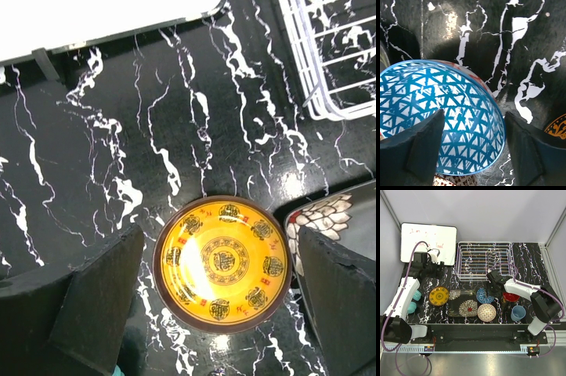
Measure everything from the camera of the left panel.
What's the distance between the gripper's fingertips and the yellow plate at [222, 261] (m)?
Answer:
Around 0.200 meters.
